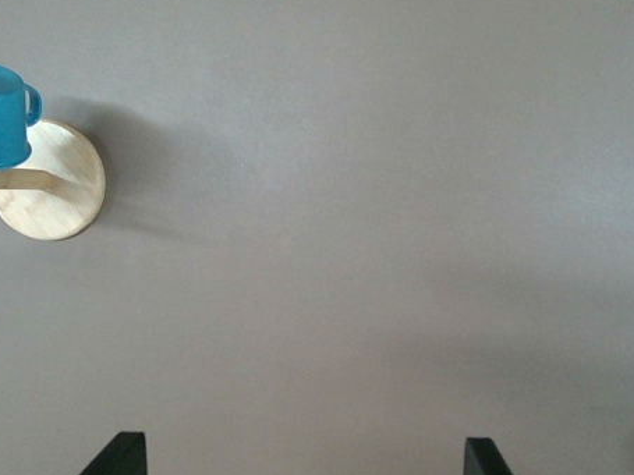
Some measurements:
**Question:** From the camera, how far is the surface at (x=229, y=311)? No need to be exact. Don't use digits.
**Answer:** six hundred nine millimetres

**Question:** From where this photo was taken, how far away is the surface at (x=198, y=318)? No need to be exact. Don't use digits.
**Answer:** six hundred thirteen millimetres

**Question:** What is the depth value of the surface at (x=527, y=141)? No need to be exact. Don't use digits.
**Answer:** five hundred seventy millimetres

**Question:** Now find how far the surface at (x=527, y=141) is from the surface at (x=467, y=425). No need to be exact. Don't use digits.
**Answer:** three hundred twenty-three millimetres

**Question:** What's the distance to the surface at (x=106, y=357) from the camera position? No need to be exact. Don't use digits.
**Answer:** six hundred twenty-five millimetres

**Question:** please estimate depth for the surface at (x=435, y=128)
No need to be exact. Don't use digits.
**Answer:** five hundred seventy-six millimetres

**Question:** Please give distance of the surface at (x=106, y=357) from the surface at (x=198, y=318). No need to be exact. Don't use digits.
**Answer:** one hundred nineteen millimetres

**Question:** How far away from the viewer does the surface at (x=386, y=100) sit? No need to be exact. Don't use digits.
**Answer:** five hundred seventy-eight millimetres

